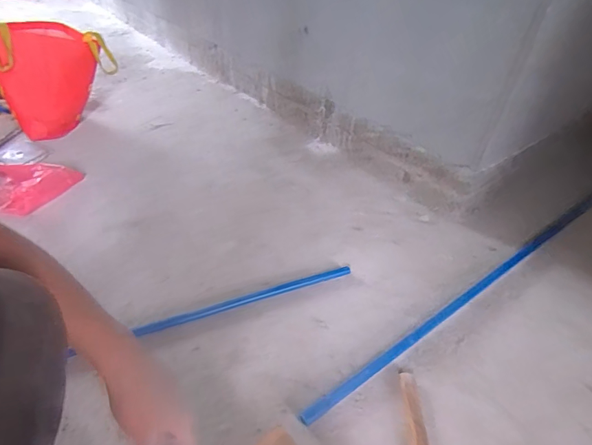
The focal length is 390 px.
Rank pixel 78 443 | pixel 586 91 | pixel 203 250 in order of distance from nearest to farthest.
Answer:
pixel 78 443
pixel 203 250
pixel 586 91

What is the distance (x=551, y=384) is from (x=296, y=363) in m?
0.47

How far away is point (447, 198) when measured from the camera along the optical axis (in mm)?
1103

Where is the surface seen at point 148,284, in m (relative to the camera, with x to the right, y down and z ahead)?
(-0.338, 0.142, 0.854)

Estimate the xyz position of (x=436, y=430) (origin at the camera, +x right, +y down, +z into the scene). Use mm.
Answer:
(234, 351, 684)

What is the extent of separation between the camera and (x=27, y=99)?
4.163ft

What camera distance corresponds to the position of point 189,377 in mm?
709

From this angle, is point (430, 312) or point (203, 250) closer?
point (430, 312)

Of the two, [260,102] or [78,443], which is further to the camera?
[260,102]

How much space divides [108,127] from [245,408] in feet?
3.92

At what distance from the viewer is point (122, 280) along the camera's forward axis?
862 mm

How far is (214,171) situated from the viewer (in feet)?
4.01

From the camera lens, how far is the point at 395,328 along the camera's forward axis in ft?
2.74

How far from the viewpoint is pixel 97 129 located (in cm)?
140.7

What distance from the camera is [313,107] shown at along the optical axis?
4.529 feet

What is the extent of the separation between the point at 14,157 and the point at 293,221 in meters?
0.97

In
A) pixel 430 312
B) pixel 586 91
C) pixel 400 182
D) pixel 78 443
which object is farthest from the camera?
pixel 586 91

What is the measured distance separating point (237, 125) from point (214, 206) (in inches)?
19.23

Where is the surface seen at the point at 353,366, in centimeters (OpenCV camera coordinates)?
(10.6, 27.6, 75.8)

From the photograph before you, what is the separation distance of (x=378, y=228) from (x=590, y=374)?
0.51 meters

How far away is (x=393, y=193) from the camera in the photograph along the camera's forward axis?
1.17 m

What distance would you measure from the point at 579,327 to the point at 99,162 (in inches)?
52.85

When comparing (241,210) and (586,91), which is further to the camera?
(586,91)
